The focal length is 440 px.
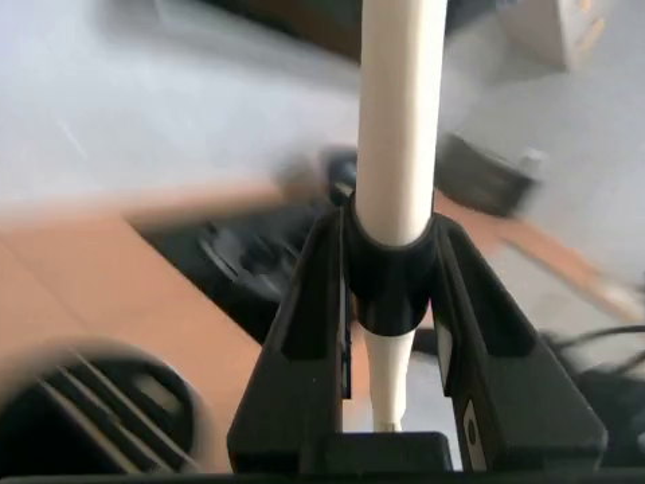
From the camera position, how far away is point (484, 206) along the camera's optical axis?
5.346 ft

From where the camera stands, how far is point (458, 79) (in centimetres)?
162.2

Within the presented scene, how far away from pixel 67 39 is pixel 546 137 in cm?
159.7

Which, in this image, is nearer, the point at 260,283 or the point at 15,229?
the point at 15,229

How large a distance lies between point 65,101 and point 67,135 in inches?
2.41

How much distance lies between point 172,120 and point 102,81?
17.7 cm

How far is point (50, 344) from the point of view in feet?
1.76

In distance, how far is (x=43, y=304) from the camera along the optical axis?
583 millimetres

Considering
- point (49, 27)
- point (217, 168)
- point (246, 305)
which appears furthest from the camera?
point (217, 168)

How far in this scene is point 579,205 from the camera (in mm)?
1594

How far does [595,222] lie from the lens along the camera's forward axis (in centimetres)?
156.6

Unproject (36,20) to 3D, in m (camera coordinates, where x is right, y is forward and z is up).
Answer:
(-0.377, 0.599, 0.293)

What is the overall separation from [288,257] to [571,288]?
3.263ft

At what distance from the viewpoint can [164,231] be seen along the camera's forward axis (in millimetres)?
826

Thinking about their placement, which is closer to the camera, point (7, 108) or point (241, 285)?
point (7, 108)

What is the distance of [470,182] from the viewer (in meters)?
1.62

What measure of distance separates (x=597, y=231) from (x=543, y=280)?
0.45 m

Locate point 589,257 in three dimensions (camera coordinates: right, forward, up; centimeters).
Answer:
(103.2, 159.5, -5.9)

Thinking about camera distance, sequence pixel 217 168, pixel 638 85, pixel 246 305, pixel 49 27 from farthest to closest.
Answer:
pixel 638 85, pixel 217 168, pixel 246 305, pixel 49 27

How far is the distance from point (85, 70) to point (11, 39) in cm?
10.6

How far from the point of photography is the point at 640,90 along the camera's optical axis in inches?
55.97

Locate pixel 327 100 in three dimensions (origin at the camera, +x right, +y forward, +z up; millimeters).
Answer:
(15, 1224, 398)

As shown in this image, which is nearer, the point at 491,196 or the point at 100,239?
the point at 100,239
